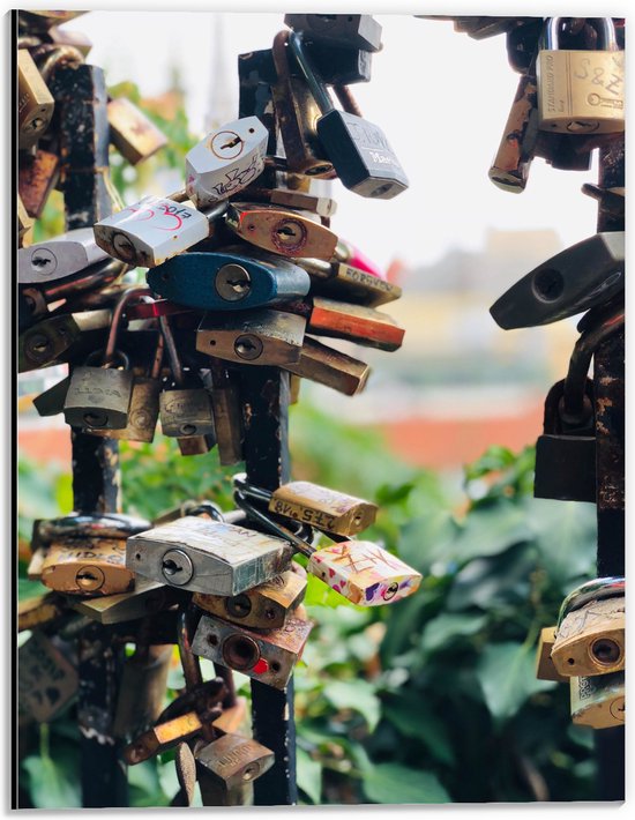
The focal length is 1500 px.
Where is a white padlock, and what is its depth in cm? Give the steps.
Location: (151, 231)
Edges: (95, 240), (216, 215)
Size in the image = √((216 − 95)² + (240 − 215)²) = 124 px
Physical size ≈ 4.6 cm
Distance from the camera = focal length × physical size / size in the image = 1500 × 4.6 / 124 = 55.6 cm
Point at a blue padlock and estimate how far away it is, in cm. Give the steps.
Location: (229, 280)
Edges: (147, 278), (309, 281)
Size in the image = √((309 − 147)² + (281 − 278)²) = 162 px
Physical size ≈ 6.2 cm
Distance from the camera = focal length × physical size / size in the image = 1500 × 6.2 / 162 = 57.4 cm
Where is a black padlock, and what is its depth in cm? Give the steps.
Location: (351, 140)
Edges: (289, 35), (390, 198)
Size in the image = √((390 − 289)² + (198 − 35)²) = 192 px
Physical size ≈ 7.3 cm
Distance from the camera = focal length × physical size / size in the image = 1500 × 7.3 / 192 = 57.0 cm
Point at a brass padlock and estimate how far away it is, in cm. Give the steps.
Location: (253, 648)
Edges: (192, 641), (300, 654)
Size in the image = √((300 − 192)² + (654 − 641)²) = 109 px
Physical size ≈ 4.2 cm
Distance from the camera = focal length × physical size / size in the image = 1500 × 4.2 / 109 = 57.8 cm
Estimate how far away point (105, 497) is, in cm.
65.9
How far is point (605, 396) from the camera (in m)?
0.581
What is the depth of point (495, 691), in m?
0.770
